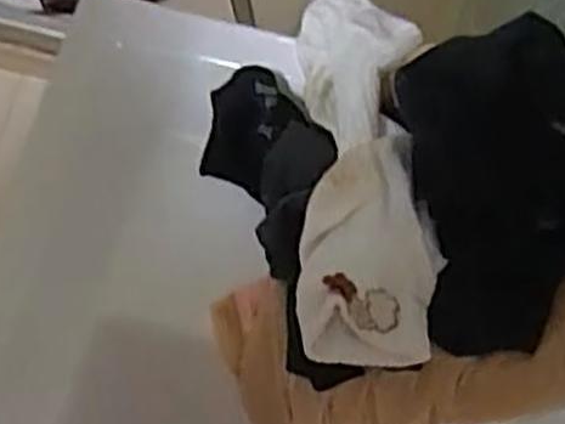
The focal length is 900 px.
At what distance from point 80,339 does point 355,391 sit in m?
0.161

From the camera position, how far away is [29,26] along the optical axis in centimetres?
133.1

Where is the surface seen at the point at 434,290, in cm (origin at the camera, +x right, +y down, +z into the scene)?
(7.6, 3.9, 44.9)

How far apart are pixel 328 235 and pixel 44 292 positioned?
0.188 metres

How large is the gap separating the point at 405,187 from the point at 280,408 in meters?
0.143

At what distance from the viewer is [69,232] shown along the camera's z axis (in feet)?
1.760

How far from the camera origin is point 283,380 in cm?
47.9

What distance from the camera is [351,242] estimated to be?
0.428 meters

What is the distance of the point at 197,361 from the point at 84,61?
18.6cm

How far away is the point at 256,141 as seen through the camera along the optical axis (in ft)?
1.565

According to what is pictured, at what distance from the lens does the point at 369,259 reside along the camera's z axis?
1.398 ft

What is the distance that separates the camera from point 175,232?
520 millimetres

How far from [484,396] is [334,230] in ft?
0.418

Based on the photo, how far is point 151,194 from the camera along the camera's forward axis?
0.527m

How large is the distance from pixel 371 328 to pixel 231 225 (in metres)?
0.118

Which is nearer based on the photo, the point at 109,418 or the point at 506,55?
the point at 506,55

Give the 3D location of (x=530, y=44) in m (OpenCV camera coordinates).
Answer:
(0.124, -0.084, 0.440)

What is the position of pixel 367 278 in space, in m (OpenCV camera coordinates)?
(0.040, 0.031, 0.425)

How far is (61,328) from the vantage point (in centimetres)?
52.5

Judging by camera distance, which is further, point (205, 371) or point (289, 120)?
point (205, 371)

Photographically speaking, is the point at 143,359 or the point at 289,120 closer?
the point at 289,120
